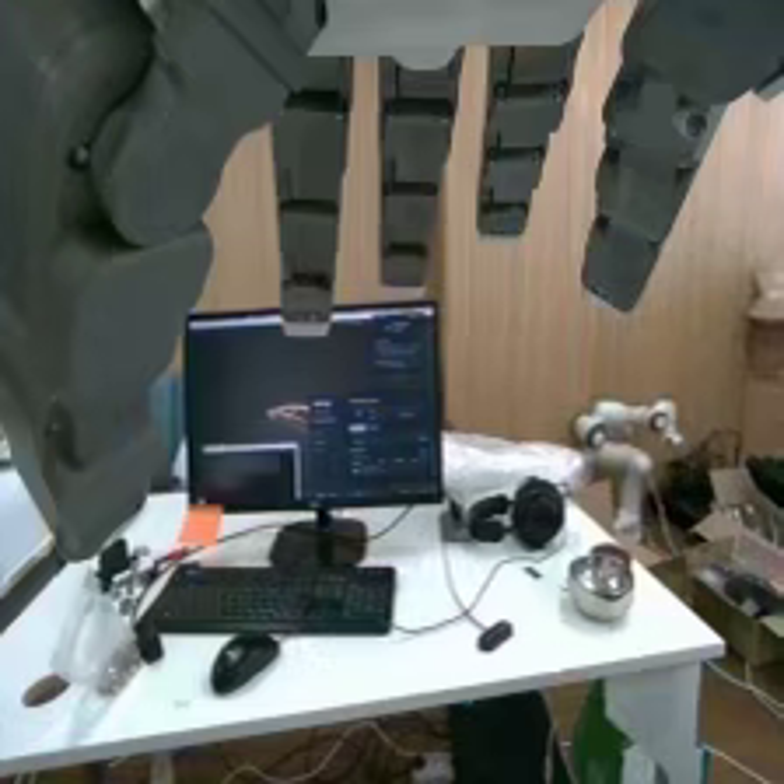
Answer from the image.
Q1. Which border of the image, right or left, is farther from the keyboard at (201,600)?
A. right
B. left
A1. A. right

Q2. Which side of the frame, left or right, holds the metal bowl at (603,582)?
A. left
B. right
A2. B. right

